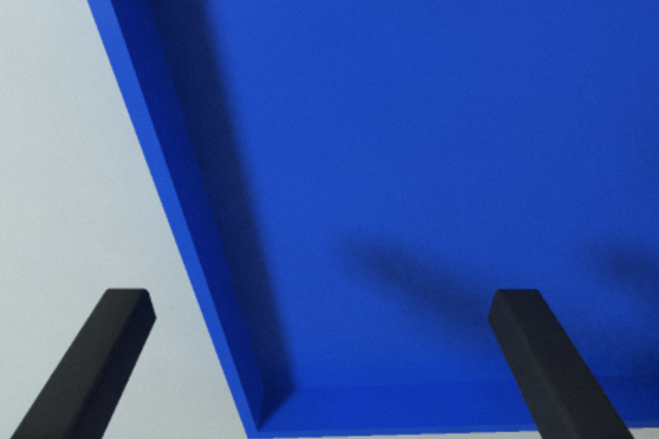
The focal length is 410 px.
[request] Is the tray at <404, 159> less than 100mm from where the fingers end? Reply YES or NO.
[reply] YES
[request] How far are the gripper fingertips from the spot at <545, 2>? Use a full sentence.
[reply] The separation between the fingertips and the spot at <545, 2> measures 116mm.
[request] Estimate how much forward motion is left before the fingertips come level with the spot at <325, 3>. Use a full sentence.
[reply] In the gripper's forward direction, the gap from the tips to the spot at <325, 3> measures 68mm.
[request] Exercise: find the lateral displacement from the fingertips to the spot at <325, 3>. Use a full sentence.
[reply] Laterally, the spot at <325, 3> lies away from the gripper tips by 1mm right.
